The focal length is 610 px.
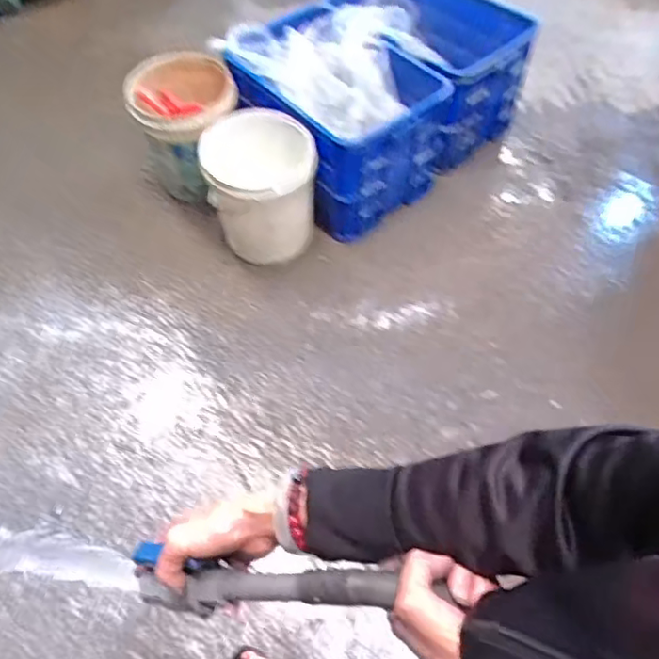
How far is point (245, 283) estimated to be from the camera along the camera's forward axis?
1.79 meters

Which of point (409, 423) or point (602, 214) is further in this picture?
point (602, 214)

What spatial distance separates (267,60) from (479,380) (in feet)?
3.67

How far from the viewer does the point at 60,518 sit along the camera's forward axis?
1.42 meters

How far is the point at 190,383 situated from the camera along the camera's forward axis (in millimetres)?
1607

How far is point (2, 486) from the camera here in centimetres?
144.9

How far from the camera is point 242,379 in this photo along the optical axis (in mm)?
1610

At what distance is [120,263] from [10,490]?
2.276 ft

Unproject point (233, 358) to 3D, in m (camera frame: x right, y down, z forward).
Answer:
(-0.260, 0.078, 1.648)

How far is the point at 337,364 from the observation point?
163.7 centimetres

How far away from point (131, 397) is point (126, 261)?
0.45 metres

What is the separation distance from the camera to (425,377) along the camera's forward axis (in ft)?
5.25

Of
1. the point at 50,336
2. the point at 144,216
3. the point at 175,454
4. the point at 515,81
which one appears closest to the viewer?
the point at 175,454

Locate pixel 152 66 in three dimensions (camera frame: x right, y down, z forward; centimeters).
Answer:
(-51.2, -76.4, 175.6)

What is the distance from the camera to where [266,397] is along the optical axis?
1.58m

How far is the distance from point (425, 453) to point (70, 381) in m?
0.96

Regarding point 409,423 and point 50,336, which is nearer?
point 409,423

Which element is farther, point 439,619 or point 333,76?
point 333,76

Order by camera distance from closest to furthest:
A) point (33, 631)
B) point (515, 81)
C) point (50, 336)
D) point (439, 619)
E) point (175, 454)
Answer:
point (439, 619) → point (33, 631) → point (175, 454) → point (50, 336) → point (515, 81)

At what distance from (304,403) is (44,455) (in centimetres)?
65.7

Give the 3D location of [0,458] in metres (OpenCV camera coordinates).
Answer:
(-0.814, 0.318, 1.496)

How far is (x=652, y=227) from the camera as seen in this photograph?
6.704 feet

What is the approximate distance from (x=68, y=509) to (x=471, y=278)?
1.27m
